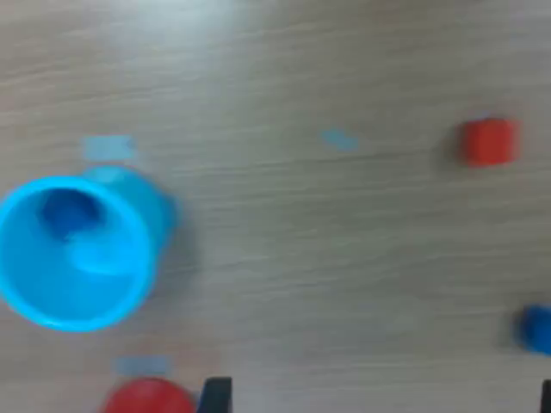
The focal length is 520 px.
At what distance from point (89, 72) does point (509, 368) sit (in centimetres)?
37.4

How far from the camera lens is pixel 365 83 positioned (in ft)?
1.14

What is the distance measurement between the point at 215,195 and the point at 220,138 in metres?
0.04

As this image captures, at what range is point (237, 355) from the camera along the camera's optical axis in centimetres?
41.6

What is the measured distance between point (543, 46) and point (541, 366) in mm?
236

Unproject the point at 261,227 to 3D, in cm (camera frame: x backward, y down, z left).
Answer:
(-38.2, 1.4, 1.0)

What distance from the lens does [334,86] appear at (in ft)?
1.14

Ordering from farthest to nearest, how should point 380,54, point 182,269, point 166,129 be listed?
1. point 182,269
2. point 166,129
3. point 380,54

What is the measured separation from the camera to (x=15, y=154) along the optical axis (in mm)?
373

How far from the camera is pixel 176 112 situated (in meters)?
0.36

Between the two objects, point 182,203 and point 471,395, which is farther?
point 471,395

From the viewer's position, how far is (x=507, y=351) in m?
0.40

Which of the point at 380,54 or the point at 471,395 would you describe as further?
the point at 471,395

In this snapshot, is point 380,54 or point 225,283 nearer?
point 380,54

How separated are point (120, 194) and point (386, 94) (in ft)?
0.59

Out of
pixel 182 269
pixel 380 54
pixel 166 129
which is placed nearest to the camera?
pixel 380 54

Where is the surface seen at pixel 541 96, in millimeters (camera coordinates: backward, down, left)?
(-344, -72, -173)

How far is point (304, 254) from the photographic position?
15.21 inches

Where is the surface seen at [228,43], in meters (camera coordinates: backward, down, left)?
(-0.343, -0.107, 0.030)

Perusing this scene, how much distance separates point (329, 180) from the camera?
368 millimetres

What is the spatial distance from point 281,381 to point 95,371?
0.15 m

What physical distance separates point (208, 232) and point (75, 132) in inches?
4.54

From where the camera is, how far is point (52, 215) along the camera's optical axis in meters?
0.36
